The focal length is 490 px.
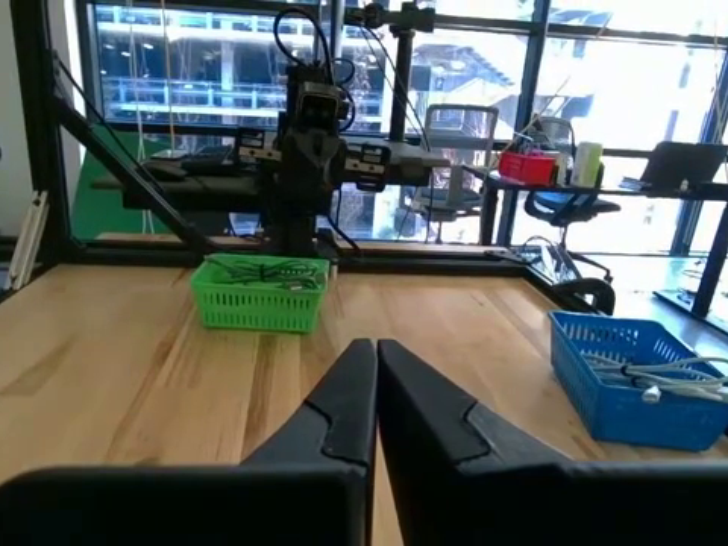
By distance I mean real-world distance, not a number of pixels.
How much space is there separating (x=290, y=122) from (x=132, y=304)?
0.975 ft

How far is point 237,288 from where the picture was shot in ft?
1.734

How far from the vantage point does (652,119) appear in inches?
149.73

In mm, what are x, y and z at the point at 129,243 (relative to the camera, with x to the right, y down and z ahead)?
(-377, -48, 768)

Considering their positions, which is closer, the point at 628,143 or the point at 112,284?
the point at 112,284

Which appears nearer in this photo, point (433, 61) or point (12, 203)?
point (12, 203)

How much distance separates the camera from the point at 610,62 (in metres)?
3.666

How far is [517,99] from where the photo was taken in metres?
3.645

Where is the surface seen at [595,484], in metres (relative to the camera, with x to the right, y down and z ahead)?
(0.017, 0.015, 0.036)

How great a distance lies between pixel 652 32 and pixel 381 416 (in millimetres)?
4455

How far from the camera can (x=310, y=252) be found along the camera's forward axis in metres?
0.746

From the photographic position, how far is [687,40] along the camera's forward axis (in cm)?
366.6

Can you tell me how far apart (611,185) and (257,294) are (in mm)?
2419

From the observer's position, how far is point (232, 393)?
43.1cm

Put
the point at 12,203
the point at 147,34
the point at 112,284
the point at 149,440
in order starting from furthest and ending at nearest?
the point at 147,34
the point at 12,203
the point at 112,284
the point at 149,440

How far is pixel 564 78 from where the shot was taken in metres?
3.652

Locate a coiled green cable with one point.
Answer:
(264, 273)

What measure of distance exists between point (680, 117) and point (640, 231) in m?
0.900
